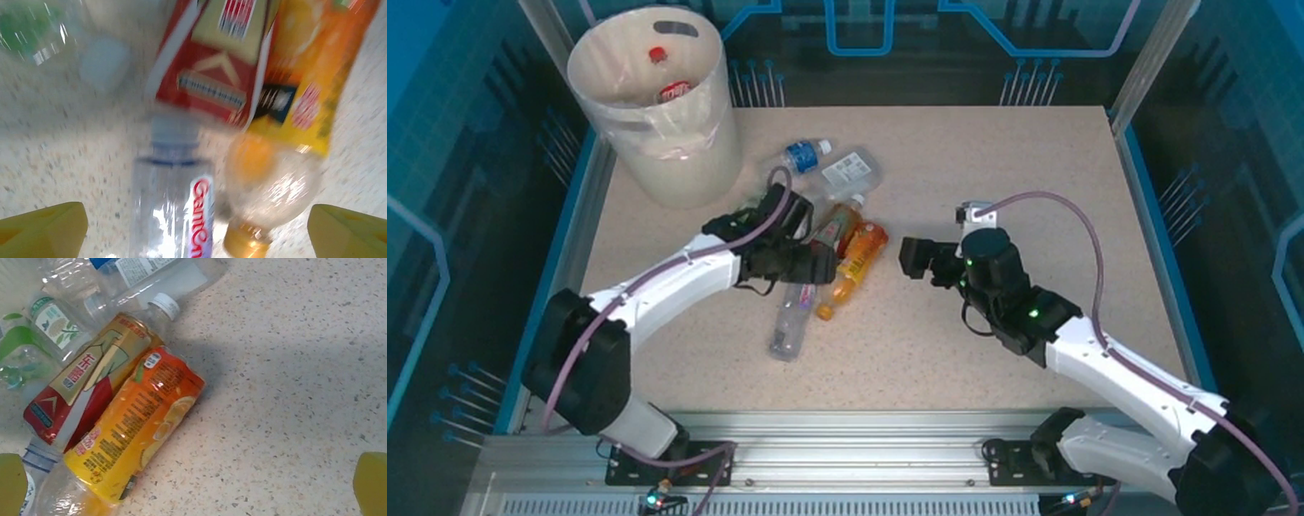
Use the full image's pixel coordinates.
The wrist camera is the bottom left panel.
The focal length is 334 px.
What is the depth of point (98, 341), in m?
0.316
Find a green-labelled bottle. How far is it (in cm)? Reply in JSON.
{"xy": [21, 348], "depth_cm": 37.1}
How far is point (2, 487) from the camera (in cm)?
8.2
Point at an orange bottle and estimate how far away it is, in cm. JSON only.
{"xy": [133, 428], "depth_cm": 26.2}
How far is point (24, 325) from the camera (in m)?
0.404
